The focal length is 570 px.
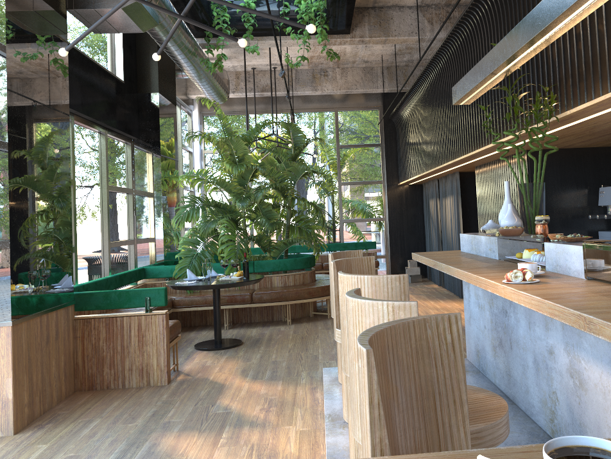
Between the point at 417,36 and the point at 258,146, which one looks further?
the point at 258,146

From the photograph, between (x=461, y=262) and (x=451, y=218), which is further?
(x=451, y=218)

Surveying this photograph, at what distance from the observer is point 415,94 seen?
9.48 m

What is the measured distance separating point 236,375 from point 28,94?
2925 mm

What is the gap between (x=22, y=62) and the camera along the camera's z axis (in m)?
4.42

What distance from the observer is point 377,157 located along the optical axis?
487 inches

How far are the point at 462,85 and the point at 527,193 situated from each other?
3.51ft

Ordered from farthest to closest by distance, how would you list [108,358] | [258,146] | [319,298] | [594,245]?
[258,146]
[319,298]
[108,358]
[594,245]

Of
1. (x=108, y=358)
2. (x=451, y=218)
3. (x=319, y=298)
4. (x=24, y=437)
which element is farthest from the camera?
(x=451, y=218)

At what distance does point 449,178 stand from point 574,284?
23.4 feet

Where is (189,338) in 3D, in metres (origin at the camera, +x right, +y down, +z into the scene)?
(-1.41, 1.33, 7.27)

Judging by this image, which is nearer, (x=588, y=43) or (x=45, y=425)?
(x=588, y=43)

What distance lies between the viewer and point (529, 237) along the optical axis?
355 cm

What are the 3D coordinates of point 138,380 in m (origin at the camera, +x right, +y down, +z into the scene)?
(-1.44, 1.30, 5.23)

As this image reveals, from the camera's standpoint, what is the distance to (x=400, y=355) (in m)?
1.42

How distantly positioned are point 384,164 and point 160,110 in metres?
5.56

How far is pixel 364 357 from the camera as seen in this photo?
118 cm

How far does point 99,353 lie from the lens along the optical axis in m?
5.23

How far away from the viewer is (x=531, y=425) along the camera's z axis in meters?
3.24

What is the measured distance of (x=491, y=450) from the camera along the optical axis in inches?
31.5

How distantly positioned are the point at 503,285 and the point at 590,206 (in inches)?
165

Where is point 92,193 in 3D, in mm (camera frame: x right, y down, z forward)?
(-2468, -425, 6887)

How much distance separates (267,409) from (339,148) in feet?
28.2
